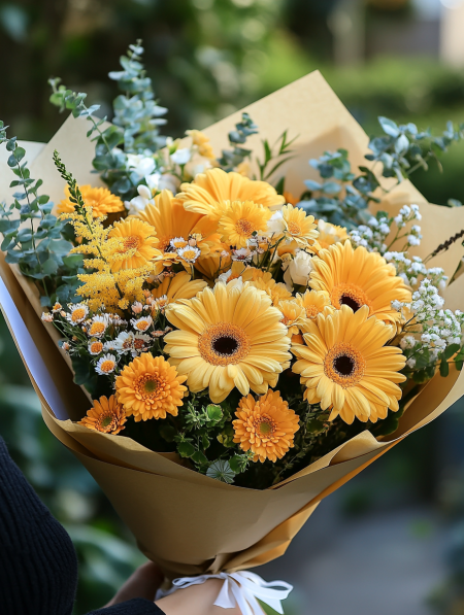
camera distance: the yellow gerbera daisy near <228, 340> less than the surface at <391, 158>?
Yes.
camera distance: the surface at <128, 175> less than the surface at <125, 289>?
No.
camera distance: the white ribbon less than the surface at <293, 95>?
Yes.
Is distance camera to the orange gerbera daisy near <350, 365> smaller than 300 mm?
No.
I'm wondering how far the orange gerbera daisy near <350, 365> is from the surface at <293, 95>.
I'd say 345 mm.
Let me check the distance from the surface at <125, 289> to the yellow gerbera daisy near <228, 340>.
Somewhere around 93 mm.
Distance of the surface at <128, 175> relative to the white ribbon near <238, 591>?
The distance is about 390 mm.
